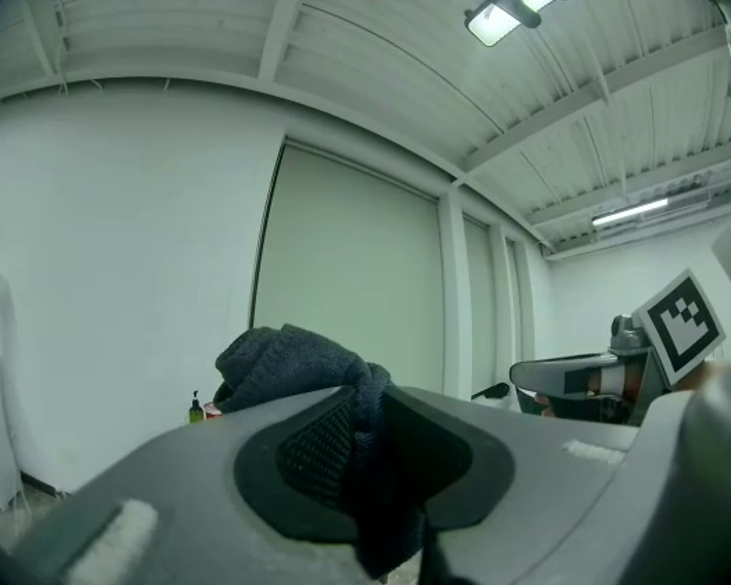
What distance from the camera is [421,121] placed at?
4.435 ft

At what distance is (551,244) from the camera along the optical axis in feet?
10.022

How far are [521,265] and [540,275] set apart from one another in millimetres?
629

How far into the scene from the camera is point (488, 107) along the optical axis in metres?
1.136

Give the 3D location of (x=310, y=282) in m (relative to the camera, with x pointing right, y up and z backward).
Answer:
(-0.328, 0.062, -1.222)

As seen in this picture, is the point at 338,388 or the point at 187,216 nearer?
the point at 338,388

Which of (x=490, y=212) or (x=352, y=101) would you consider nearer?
(x=352, y=101)

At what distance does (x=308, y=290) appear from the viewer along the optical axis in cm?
120.5

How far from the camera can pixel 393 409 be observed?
96 millimetres

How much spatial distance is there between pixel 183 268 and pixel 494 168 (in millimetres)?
2666

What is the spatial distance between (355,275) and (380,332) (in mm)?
426

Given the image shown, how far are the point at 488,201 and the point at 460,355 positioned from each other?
6.219 ft

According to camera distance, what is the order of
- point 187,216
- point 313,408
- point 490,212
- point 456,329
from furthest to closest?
point 490,212 → point 456,329 → point 187,216 → point 313,408

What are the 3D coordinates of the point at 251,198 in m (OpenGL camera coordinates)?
(-0.609, 0.496, -0.965)

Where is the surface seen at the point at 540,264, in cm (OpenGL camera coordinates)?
(311.2, 48.5, -304.3)

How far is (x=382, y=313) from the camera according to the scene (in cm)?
144.8

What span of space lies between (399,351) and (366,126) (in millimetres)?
1664

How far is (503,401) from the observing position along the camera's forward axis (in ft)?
6.304

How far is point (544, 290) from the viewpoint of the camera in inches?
116.83

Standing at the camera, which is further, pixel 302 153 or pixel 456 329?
pixel 456 329

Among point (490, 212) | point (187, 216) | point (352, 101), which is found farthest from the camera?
point (490, 212)

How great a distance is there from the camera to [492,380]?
2.145 metres

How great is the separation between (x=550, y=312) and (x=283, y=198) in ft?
14.196
